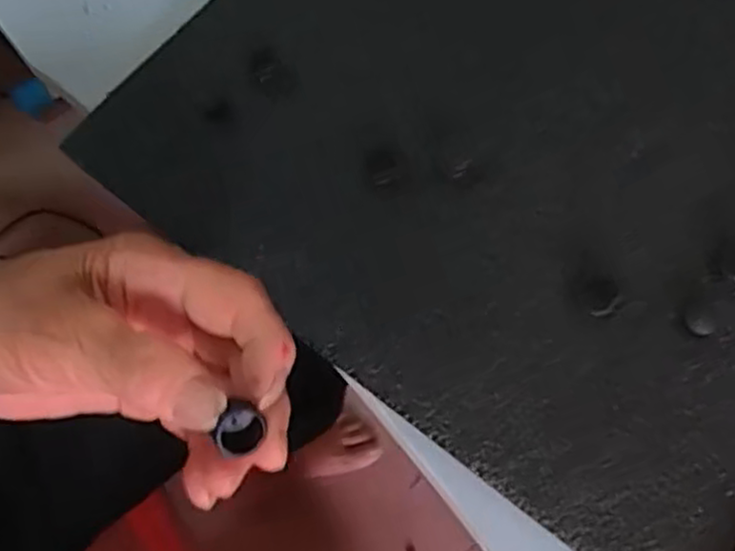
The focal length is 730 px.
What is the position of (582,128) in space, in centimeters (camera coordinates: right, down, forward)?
(9.6, -6.6, 32.4)

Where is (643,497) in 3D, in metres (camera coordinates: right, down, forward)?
(0.104, 0.083, 0.282)

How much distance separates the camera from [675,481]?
0.925ft

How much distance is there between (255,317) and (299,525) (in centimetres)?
100.1

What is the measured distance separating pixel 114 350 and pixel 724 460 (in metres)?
0.227

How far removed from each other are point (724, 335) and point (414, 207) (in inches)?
5.42

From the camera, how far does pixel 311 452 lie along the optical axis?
38.21 inches

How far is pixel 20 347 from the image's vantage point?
223mm

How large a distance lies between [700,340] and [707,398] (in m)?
0.023

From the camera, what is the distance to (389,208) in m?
0.331

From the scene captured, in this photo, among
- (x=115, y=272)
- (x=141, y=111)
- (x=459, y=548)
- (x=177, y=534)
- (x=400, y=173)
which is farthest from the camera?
(x=177, y=534)

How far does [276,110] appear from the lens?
348mm

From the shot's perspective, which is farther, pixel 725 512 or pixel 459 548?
pixel 459 548

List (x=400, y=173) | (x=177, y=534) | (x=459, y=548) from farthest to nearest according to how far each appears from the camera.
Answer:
(x=177, y=534), (x=459, y=548), (x=400, y=173)

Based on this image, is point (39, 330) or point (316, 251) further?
point (316, 251)

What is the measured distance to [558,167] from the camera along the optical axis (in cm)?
31.7

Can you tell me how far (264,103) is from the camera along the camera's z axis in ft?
1.146

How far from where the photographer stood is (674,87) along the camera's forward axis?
330mm

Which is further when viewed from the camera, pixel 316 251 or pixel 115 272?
pixel 316 251

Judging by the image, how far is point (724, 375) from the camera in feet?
0.963

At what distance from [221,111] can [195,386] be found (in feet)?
0.557

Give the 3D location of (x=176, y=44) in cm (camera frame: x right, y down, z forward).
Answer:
(-9.7, -11.8, 36.4)

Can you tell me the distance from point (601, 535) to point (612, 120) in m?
0.174
